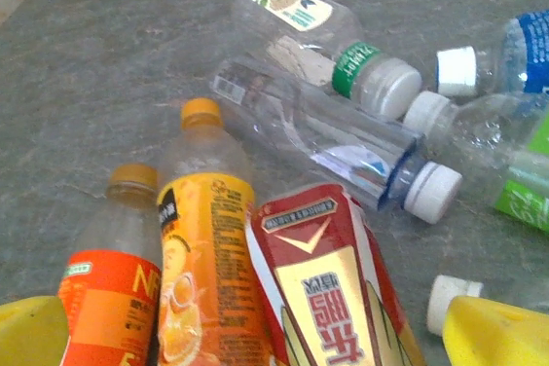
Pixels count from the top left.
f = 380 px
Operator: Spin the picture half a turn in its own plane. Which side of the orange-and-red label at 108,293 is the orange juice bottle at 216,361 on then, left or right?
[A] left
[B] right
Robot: A
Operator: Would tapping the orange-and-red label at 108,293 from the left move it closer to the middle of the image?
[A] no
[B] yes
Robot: B
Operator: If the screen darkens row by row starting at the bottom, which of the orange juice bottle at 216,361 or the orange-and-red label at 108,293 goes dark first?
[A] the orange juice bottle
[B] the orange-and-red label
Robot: A
